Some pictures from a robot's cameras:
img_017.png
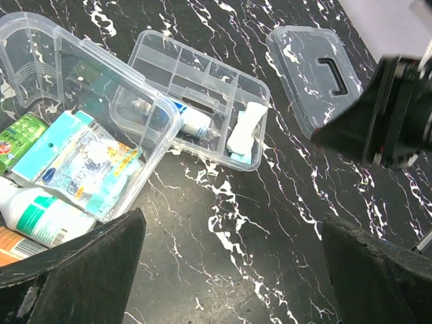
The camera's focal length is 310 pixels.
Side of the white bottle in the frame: left.
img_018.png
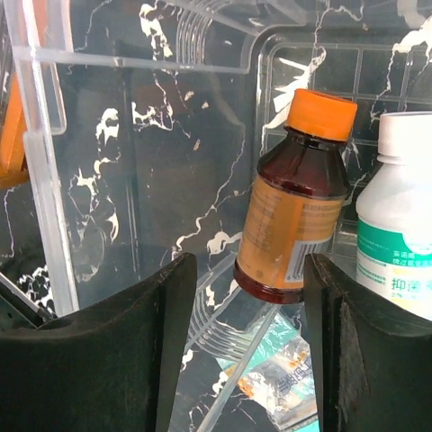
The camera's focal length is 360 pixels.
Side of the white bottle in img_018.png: right.
